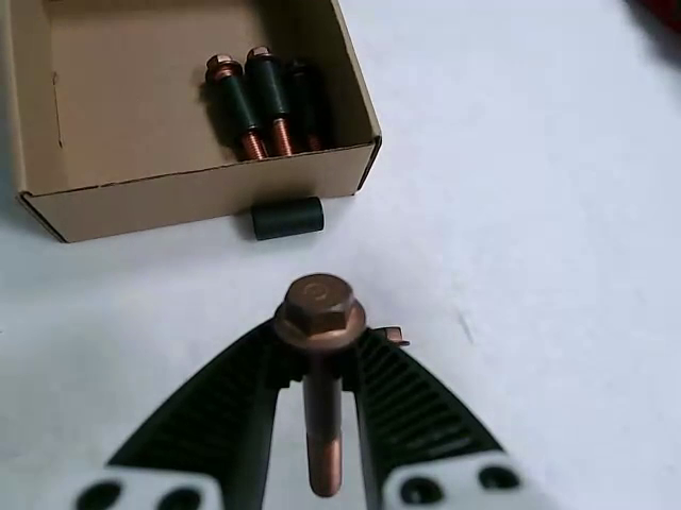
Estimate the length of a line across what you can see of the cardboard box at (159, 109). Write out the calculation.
Physical span ≈ 19.1 cm
Endpoints: (12, 123), (366, 91)
Span in pixels = √((366 - 12)² + (123 - 91)²) = 355 px
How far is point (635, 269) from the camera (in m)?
0.317
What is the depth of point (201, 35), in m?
0.361
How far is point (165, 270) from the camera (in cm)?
28.4
